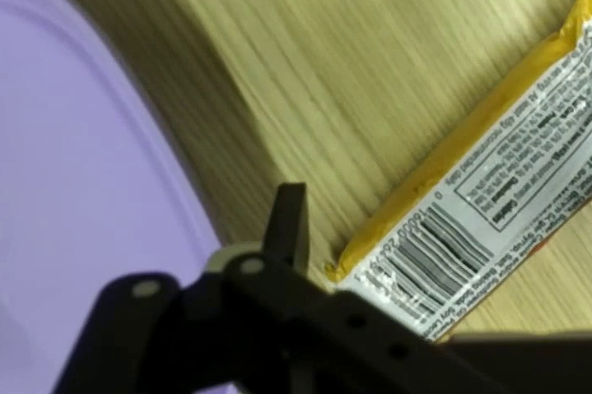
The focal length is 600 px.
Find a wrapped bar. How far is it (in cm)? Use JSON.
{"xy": [500, 180], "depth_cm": 17.4}
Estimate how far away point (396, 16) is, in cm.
18.9
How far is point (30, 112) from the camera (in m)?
0.193
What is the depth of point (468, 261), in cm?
17.9
